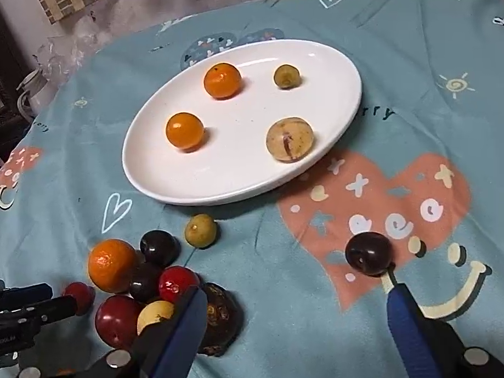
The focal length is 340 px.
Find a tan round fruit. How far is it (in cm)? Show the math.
Pixel: (290, 137)
Opposite edges: (269, 152), (309, 126)
Size in pixels = sqrt((309 - 269)^2 + (152 - 126)^2) = 48 px
Real size: about 4.0 cm
Distance = focal length * real size / size in pixels = 340 * 4.0 / 48 = 28.3 cm
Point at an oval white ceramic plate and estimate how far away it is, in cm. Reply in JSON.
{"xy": [232, 167], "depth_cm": 30.9}
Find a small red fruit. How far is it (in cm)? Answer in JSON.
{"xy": [177, 278], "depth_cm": 22.4}
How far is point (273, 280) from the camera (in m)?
0.237
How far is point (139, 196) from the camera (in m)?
0.323
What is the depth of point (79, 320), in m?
0.248
